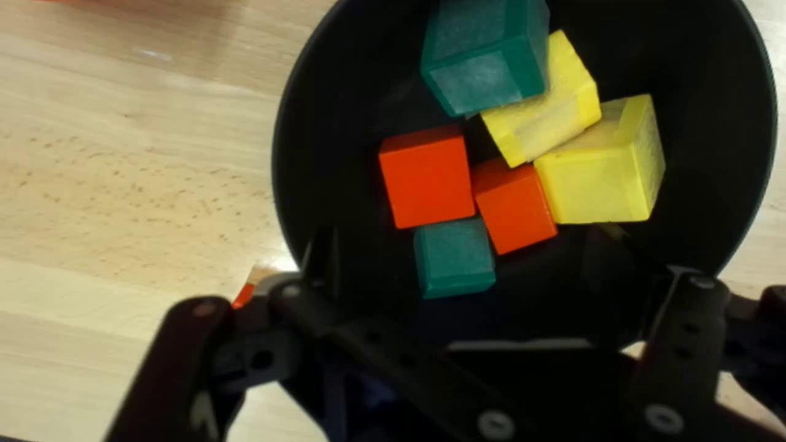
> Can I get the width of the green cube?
Approx. 3.6 cm.
